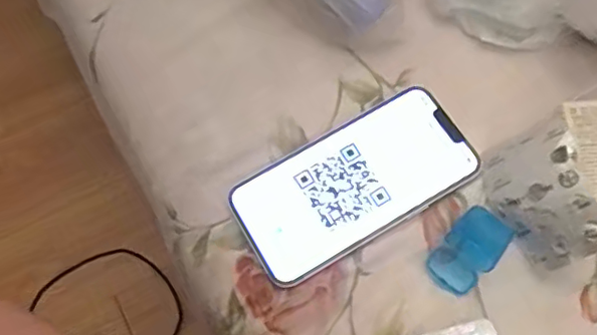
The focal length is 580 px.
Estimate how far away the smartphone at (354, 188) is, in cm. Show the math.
Edge pixels: (250, 245), (454, 122)
True span across the view ≈ 14.5 cm
Apparent span = sqrt((454 - 250)^2 + (245 - 122)^2) = 238 px
Distance from the camera = focal length * true span / apparent span = 580 * 14.5 / 238 = 35.3 cm
